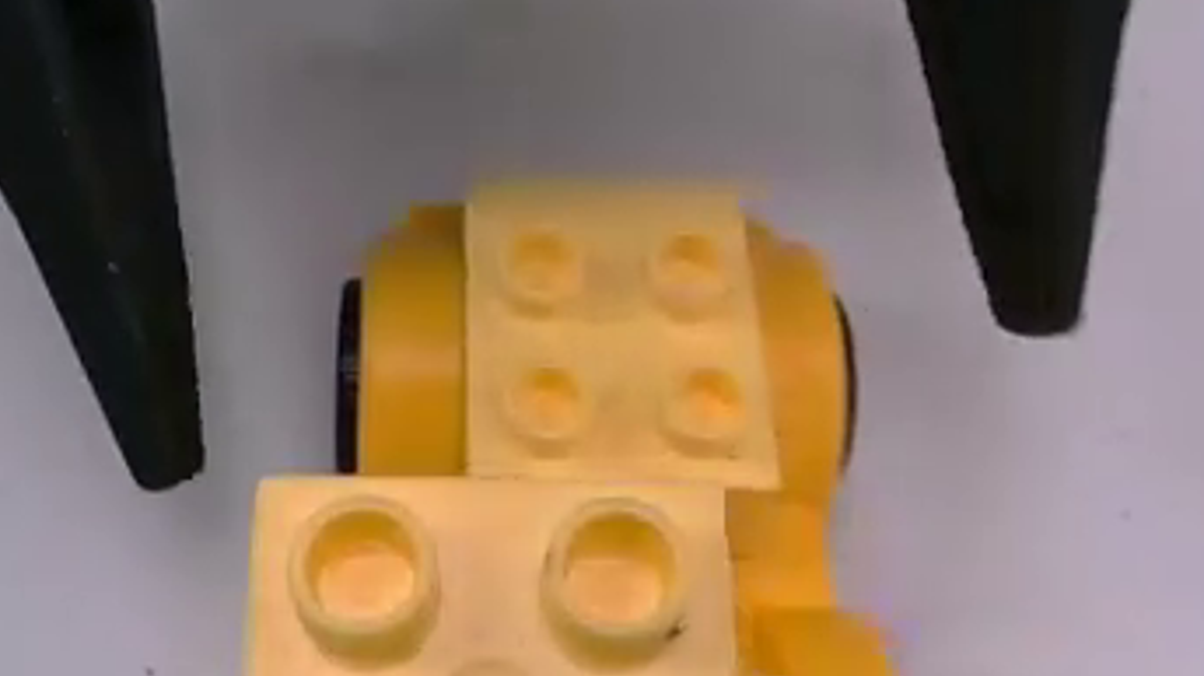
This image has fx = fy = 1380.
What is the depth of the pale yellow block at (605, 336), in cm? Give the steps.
Physical size: about 3.1 cm
Edge pixels: (467, 336), (761, 336)
Apparent size = 761 - 467 = 294 px
Depth = focal length * physical size / apparent size = 1380 * 3.1 / 294 = 14.6 cm
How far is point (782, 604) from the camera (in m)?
0.145
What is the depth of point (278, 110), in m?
0.211
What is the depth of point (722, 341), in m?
0.146
